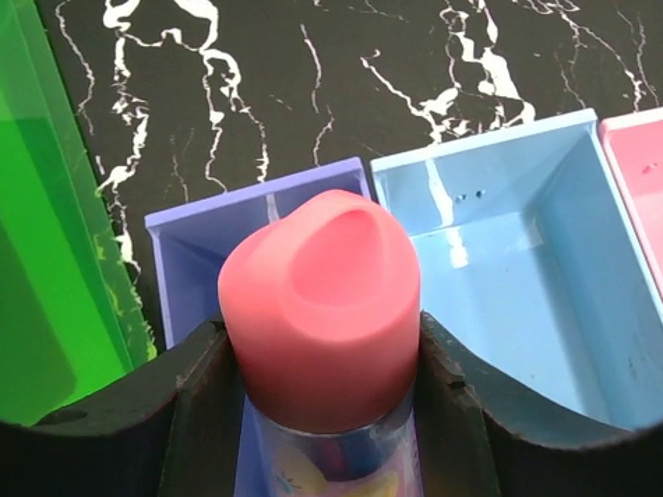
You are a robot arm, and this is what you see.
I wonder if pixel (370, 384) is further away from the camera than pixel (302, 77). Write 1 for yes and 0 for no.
0
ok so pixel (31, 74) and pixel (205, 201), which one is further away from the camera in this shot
pixel (31, 74)
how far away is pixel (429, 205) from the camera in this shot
21.2 cm
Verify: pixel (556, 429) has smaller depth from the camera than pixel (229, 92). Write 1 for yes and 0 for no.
1
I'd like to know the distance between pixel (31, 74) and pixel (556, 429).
31.7 cm
